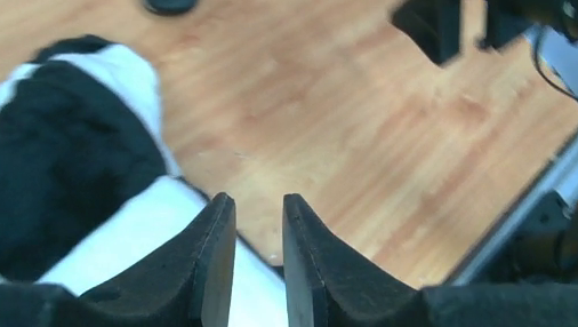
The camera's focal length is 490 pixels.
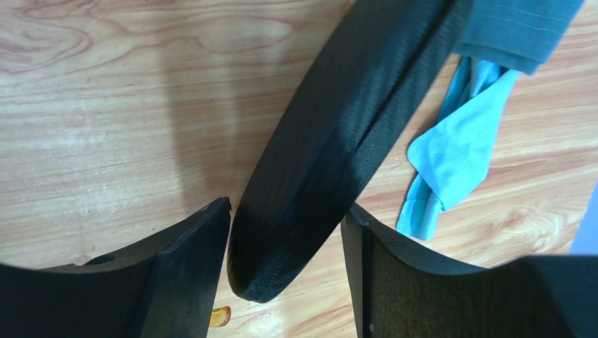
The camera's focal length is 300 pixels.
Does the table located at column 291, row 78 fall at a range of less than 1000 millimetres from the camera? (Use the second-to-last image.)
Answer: yes
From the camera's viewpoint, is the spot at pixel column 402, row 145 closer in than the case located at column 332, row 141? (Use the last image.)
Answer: no
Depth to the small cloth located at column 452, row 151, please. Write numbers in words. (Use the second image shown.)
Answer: one hundred eighty-eight millimetres
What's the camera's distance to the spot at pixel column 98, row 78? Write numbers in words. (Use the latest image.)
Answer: one hundred twenty-five millimetres
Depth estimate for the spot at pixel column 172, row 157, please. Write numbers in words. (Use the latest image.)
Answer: one hundred forty-seven millimetres
